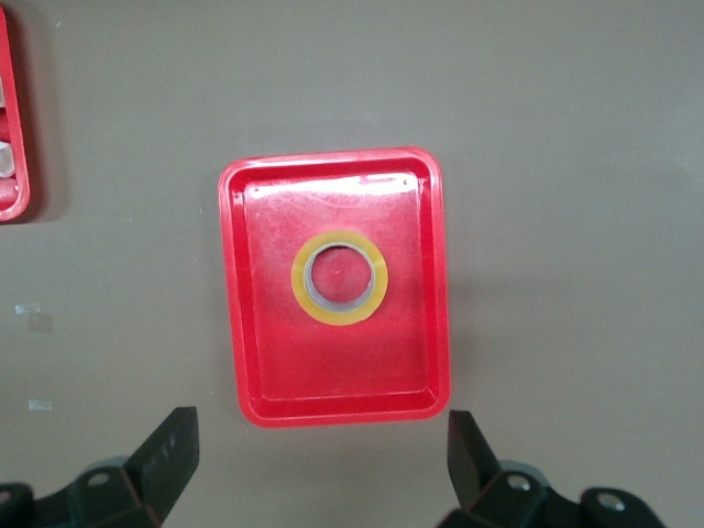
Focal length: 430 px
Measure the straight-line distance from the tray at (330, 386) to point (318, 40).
It's about 435mm.
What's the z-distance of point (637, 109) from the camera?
Roughly 518mm.
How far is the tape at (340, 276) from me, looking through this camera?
543mm.
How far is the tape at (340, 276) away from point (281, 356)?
It's about 131mm.
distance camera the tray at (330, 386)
Roughly 558mm.
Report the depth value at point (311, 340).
552mm, roughly.
